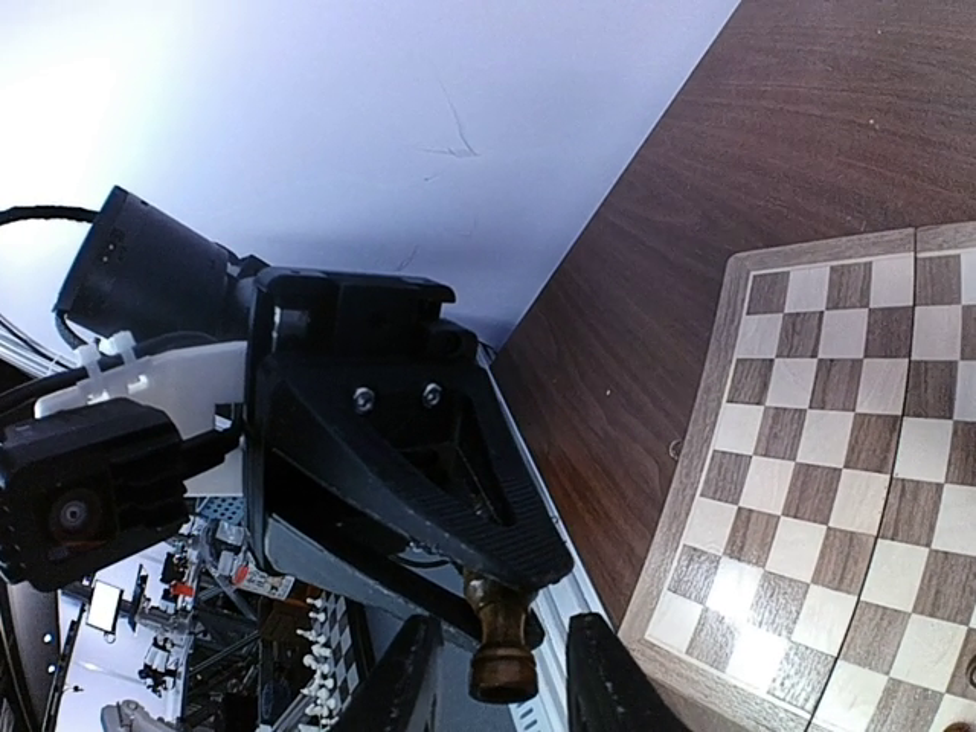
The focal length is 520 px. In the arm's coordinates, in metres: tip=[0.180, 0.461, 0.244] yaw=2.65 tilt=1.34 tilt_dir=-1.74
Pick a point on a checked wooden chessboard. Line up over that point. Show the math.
Checked wooden chessboard: pixel (804, 601)
Spot straight below the gripper: (504, 638)
Gap right in the picture ≈ -0.015 m (measured parallel to the ground, though from here the point appears right of the landing spot)
Gap up in the picture ≈ 0.033 m
Picture right, in the arm's axes = (cos(yaw), sin(yaw)) = (cos(2.65), sin(2.65)) = (-0.882, 0.472)
Picture up, in the arm's axes = (-sin(yaw), cos(yaw)) = (-0.472, -0.882)
Move = gap right · picture right + gap up · picture up = -0.015 · (-0.882, 0.472) + 0.033 · (-0.472, -0.882) = (-0.002, -0.036) m
Target = tip + move = (0.180, 0.461) + (-0.002, -0.036) = (0.178, 0.425) m
Distance to move = √((-0.002)² + (-0.036)²) = 0.036 m
Lined up to begin with (within 0.02 m)? 0.036 ≥ 0.02, so no
